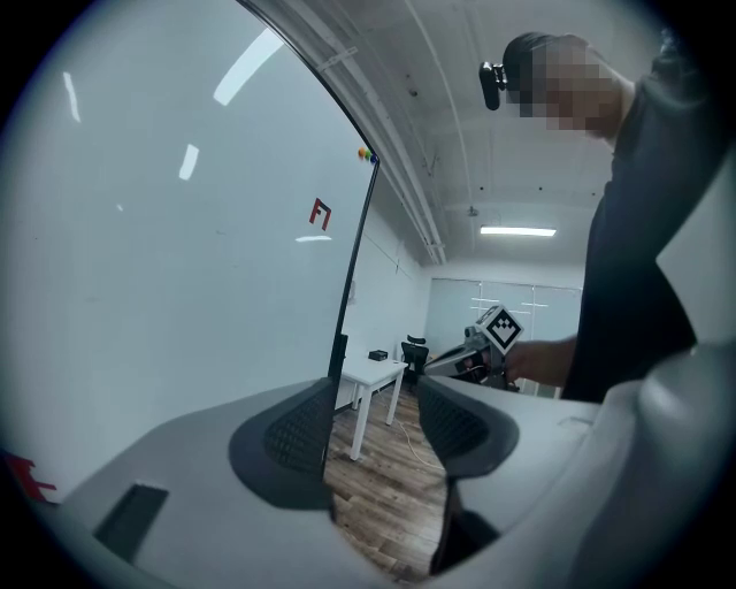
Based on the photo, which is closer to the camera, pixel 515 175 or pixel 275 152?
pixel 275 152

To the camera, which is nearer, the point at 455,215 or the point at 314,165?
the point at 314,165

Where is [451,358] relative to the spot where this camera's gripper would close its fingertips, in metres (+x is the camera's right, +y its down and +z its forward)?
(0.139, 0.066, 0.181)

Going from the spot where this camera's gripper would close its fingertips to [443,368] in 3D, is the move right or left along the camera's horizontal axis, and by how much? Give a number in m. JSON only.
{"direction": "right", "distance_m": 0.123}

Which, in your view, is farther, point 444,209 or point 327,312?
point 444,209

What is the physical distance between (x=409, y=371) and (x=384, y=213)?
2.817 meters

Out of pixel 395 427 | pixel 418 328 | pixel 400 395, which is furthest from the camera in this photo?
pixel 418 328

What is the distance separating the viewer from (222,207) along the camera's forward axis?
0.183 metres

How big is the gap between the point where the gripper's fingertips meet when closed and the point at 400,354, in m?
3.399

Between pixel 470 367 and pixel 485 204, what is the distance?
362.9 cm

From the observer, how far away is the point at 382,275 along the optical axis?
2.483 meters

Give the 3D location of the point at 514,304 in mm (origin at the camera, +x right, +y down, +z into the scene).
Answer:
(2958, 225, 2984)

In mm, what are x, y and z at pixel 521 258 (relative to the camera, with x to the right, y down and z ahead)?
(3253, -763, 3031)

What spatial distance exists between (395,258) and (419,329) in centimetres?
187.3

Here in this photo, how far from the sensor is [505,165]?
192.1cm

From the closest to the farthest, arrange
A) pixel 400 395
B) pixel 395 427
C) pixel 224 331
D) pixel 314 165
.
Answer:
pixel 224 331, pixel 314 165, pixel 395 427, pixel 400 395

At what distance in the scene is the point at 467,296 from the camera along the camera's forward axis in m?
3.359

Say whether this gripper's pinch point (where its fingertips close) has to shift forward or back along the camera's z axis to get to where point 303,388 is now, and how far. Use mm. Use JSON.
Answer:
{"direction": "back", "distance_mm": 33}

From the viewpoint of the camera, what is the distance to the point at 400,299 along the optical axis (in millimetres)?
3054

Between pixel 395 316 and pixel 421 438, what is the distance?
71.85 inches

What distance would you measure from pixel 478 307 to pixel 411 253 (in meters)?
1.789

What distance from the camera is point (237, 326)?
0.221 meters

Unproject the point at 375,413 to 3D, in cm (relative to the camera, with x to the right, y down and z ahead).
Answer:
(5.6, 156.9, 199.8)

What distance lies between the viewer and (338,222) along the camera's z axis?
1.286 ft

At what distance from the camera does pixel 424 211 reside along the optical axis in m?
2.191

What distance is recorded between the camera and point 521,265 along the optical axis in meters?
3.012

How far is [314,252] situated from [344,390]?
6.690 feet
